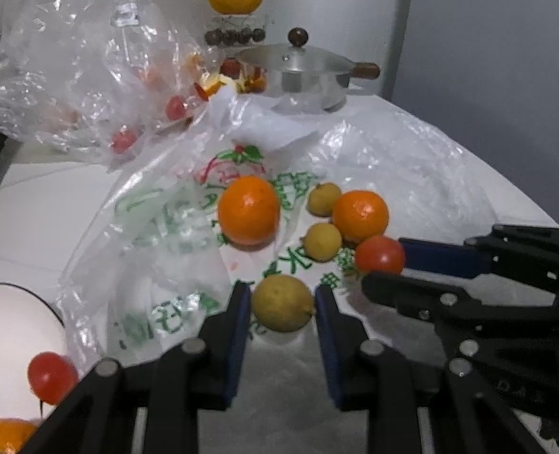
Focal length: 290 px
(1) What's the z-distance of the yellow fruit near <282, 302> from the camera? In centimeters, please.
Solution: 11.0 cm
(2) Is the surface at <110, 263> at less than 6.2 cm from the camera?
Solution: No
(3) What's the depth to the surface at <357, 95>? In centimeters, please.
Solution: 45.3 cm
